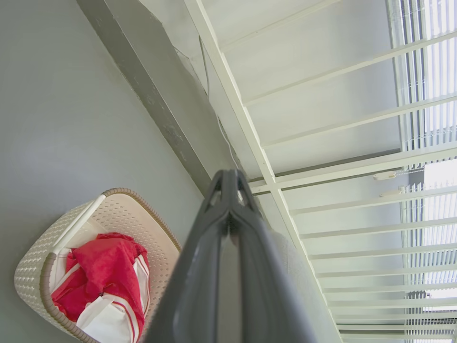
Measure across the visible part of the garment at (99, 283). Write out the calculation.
Actual size: about 17.4 cm
Endpoints: (65, 270), (148, 302)
Size in pixels = sqrt((148 - 65)^2 + (302 - 270)^2) = 89 px
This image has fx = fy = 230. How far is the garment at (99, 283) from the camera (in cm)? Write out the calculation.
Distance = focal length * actual size / size in pixels = 230 * 17.4 / 89 = 45.0 cm
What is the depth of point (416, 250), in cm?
106.0
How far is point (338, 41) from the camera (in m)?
0.792
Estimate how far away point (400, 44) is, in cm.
70.4
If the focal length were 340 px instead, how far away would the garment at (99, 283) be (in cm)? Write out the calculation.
Distance = focal length * actual size / size in pixels = 340 * 17.4 / 89 = 66.5 cm
